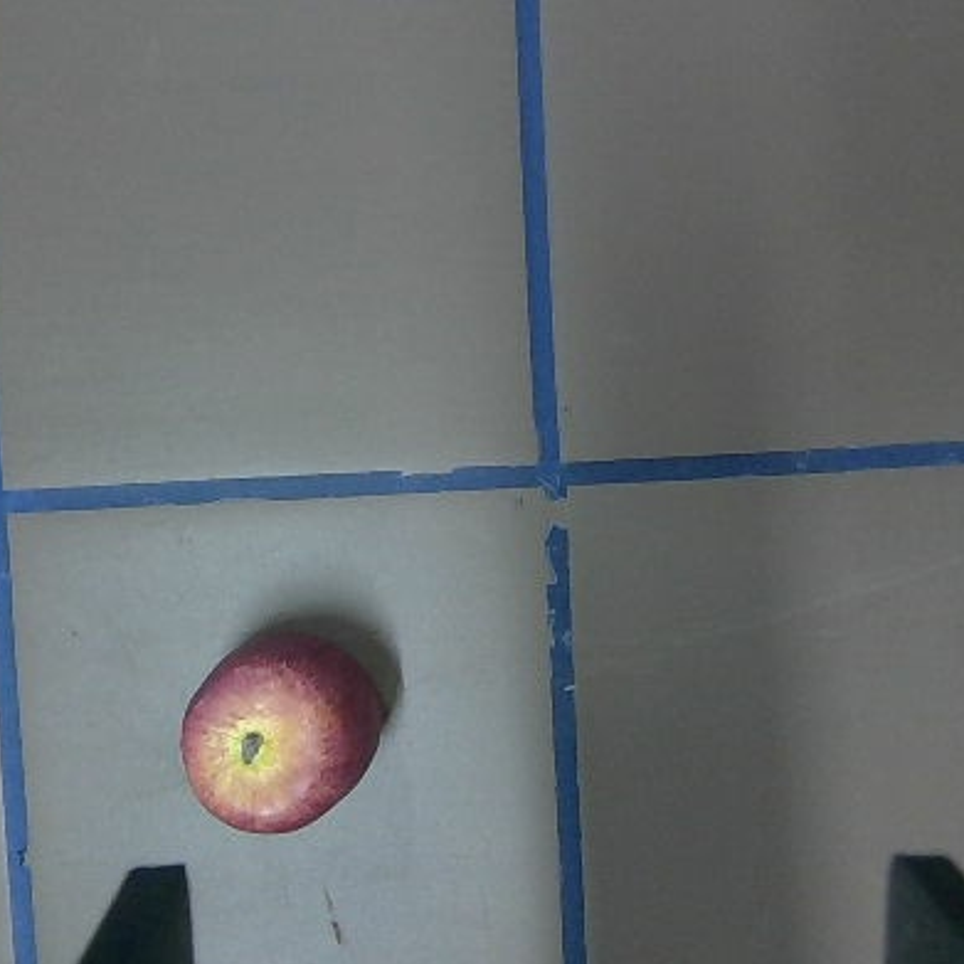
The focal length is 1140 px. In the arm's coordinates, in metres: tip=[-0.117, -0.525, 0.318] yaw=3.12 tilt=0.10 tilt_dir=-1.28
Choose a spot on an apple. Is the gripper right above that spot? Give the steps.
Apple: pixel (279, 731)
Going straight down, the gripper lands at: (503, 596)
Error right in the image: about -0.086 m
Error up in the image: about -0.043 m
Image right, in the arm's axes = (cos(yaw), sin(yaw)) = (cos(3.12), sin(3.12)) = (-1.000, 0.022)
Image up, in the arm's axes = (-sin(yaw), cos(yaw)) = (-0.022, -1.000)
Move = error right * image right + error up * image up = -0.086 * (-1.000, 0.022) + (-0.043) * (-0.022, -1.000) = (0.087, 0.041) m
New position = tip + move = (-0.117, -0.525) + (0.087, 0.041) = (-0.030, -0.484) m
Length of the move = sqrt(0.087^2 + 0.041^2) = 0.096 m
Lined up (within 0.02 m)? 0.096 >= 0.02, so no
